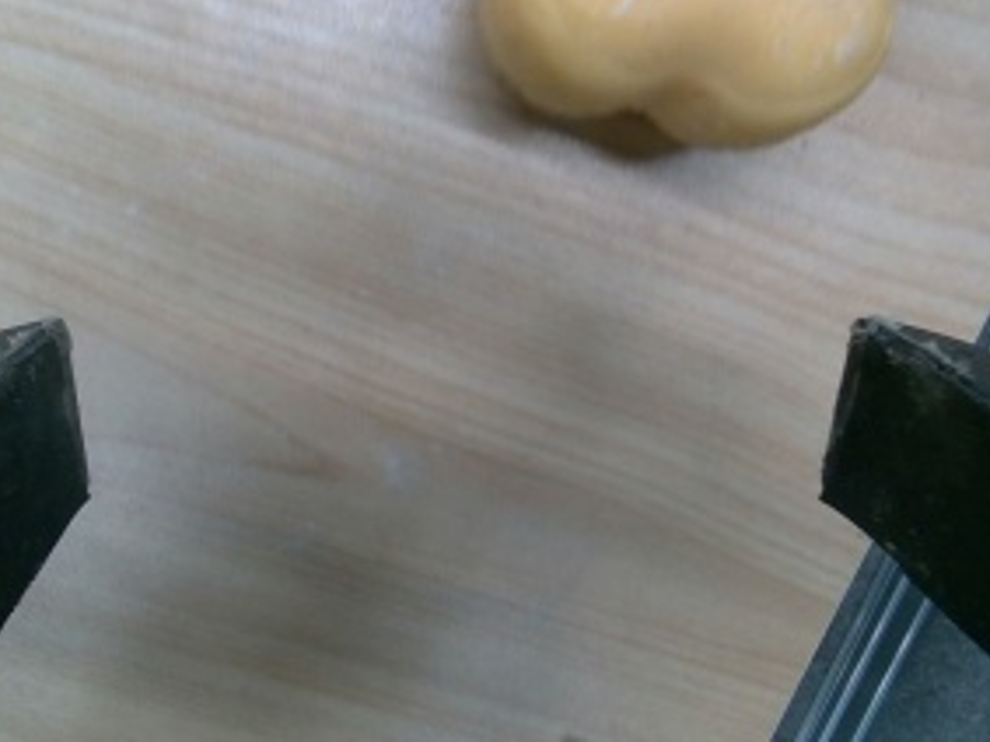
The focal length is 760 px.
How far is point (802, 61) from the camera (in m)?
0.09
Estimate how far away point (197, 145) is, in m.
0.12
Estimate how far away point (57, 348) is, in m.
0.09
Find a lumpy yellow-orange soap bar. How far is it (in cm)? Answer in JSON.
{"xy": [722, 8], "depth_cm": 8.7}
